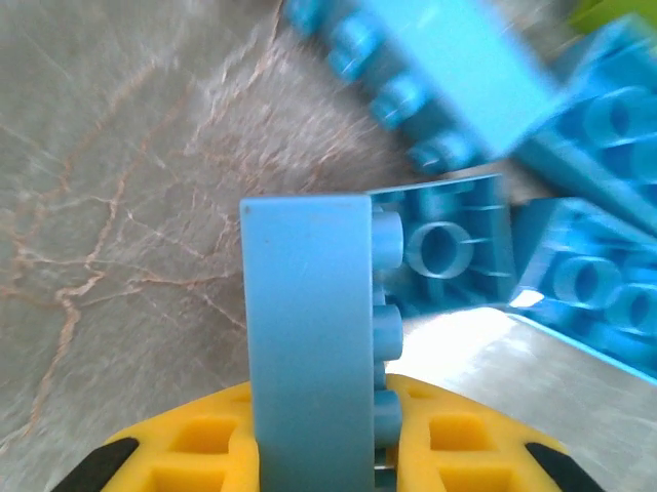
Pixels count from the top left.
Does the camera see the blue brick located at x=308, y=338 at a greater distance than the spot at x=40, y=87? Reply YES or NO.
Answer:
NO
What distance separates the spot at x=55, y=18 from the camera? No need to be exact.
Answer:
~103 millimetres
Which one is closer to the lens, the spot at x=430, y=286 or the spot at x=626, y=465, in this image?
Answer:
the spot at x=430, y=286
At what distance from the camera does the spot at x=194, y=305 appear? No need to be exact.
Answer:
~114 millimetres
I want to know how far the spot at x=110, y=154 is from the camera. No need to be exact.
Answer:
~108 millimetres
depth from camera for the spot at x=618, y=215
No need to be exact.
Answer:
~102 millimetres
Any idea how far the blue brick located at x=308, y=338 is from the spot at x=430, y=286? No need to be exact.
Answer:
~45 millimetres
